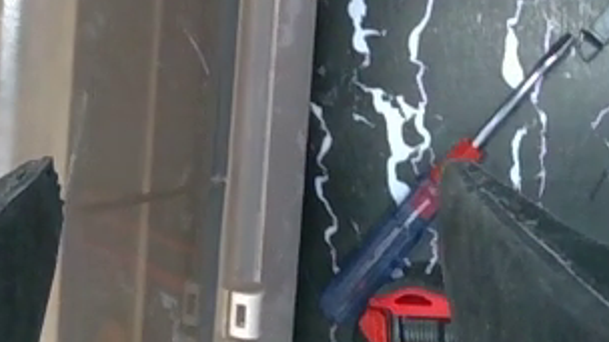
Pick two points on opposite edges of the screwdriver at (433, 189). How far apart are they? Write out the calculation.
Real size: about 15.7 cm
Endpoints: (328, 318), (553, 44)
Apparent size = sqrt((553 - 328)^2 + (318 - 44)^2) = 355 px
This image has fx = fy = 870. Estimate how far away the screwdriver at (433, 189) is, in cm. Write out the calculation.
Depth = focal length * real size / apparent size = 870 * 15.7 / 355 = 38.5 cm
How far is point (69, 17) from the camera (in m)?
0.238
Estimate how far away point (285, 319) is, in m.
0.332
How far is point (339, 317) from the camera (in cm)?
39.4
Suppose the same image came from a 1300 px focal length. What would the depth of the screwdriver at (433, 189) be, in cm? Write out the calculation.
Depth = focal length * real size / apparent size = 1300 * 15.7 / 355 = 57.5 cm
